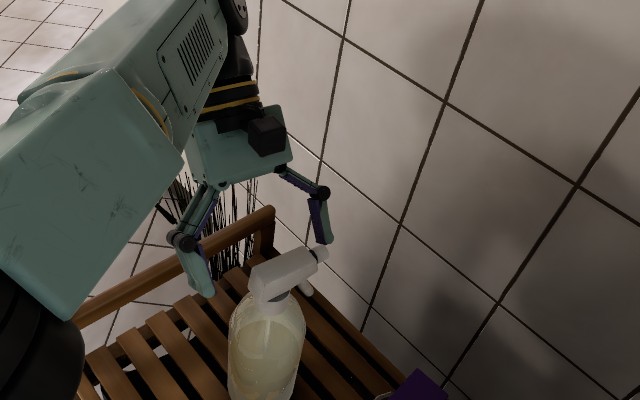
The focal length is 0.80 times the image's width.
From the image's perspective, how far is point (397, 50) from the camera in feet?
2.429

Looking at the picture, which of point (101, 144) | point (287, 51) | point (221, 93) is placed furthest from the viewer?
point (287, 51)

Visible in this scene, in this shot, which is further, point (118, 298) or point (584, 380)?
point (584, 380)

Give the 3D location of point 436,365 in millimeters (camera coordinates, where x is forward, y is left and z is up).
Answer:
(987, -223, -316)

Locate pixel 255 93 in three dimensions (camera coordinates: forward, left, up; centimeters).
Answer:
(45.3, 5.7, 9.4)

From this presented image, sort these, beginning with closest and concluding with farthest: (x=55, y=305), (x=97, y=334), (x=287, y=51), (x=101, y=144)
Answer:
(x=55, y=305) → (x=101, y=144) → (x=287, y=51) → (x=97, y=334)

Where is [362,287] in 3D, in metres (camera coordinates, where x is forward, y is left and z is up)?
(1.063, -0.088, -0.180)

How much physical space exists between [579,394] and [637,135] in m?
0.412

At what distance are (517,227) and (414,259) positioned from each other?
0.750ft

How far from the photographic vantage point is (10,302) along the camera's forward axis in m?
0.168

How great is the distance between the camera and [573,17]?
0.548m

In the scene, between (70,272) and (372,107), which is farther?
(372,107)

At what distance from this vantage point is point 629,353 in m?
0.667

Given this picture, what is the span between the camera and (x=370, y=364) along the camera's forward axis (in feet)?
2.246

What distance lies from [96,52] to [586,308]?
0.668 metres

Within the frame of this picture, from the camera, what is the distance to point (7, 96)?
1.972m

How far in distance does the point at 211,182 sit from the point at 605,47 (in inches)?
16.80

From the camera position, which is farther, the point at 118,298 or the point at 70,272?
the point at 118,298

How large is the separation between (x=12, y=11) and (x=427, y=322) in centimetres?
245.8

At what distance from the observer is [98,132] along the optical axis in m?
0.211

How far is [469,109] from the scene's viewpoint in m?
0.692

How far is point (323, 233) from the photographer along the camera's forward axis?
20.35 inches

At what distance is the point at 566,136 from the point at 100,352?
24.28 inches
